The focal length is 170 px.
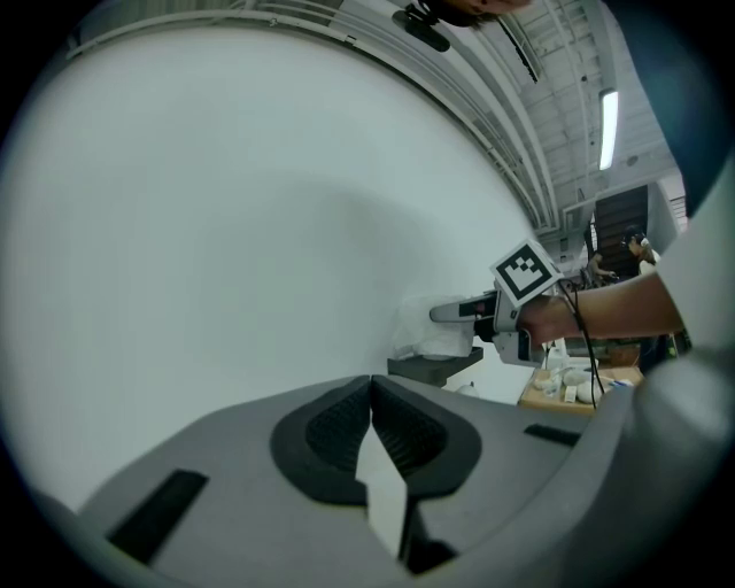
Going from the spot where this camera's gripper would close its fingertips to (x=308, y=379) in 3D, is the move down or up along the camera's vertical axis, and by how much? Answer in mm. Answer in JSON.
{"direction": "down", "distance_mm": 62}

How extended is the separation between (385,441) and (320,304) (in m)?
0.18

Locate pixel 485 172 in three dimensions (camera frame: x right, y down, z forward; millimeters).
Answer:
(790, -813, 903)

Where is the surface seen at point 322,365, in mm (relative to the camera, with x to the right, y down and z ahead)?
(-63, 100, 222)

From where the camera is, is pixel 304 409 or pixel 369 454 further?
pixel 369 454

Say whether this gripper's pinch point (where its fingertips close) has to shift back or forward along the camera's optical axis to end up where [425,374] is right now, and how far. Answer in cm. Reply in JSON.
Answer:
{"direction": "forward", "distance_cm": 10.7}

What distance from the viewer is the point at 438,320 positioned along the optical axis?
0.866ft

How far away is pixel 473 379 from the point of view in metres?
0.42

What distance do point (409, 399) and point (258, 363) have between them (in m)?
0.19

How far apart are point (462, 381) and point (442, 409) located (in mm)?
423

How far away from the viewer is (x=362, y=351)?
0.26 meters

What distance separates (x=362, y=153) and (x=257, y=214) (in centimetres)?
27.4

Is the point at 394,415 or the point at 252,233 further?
the point at 252,233

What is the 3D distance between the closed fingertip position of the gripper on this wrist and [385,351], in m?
0.18

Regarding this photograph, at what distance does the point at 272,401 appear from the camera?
0.07 m

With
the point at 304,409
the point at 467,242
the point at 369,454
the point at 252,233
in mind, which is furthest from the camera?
the point at 467,242

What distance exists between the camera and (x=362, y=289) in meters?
0.27

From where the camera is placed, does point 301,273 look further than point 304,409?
Yes

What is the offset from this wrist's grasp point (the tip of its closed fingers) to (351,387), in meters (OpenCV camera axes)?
(-0.017, 0.001, -0.019)

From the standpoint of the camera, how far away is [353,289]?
26.5 cm

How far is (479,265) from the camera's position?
0.52 m

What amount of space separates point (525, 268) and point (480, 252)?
451 millimetres

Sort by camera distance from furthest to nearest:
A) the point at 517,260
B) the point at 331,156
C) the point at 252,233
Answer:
the point at 331,156 > the point at 252,233 > the point at 517,260

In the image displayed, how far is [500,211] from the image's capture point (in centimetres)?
86.1

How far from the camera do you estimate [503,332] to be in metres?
0.20

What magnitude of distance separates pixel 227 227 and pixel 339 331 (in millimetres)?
208

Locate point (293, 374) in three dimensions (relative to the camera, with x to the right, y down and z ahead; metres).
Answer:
(-0.096, 0.106, 0.200)
